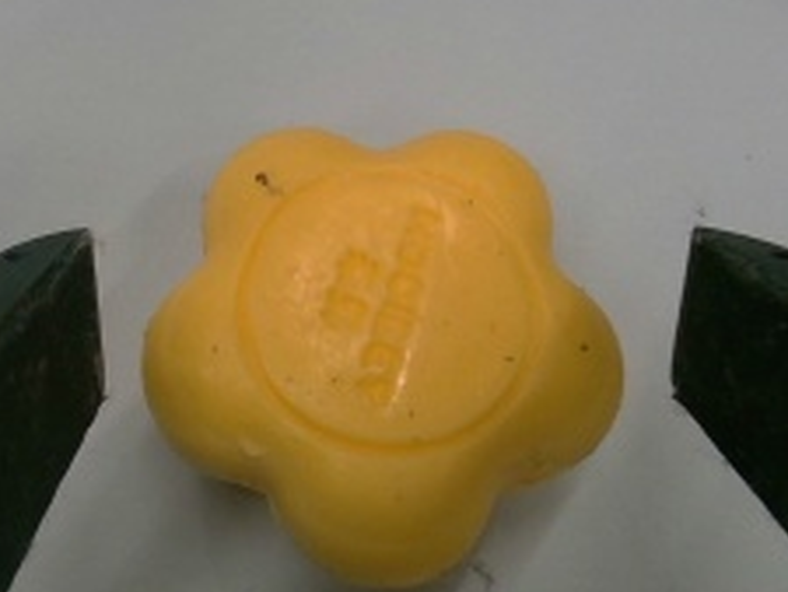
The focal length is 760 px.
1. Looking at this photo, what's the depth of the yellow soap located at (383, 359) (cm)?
About 9.4 cm.
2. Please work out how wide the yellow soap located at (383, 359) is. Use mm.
About 59 mm.
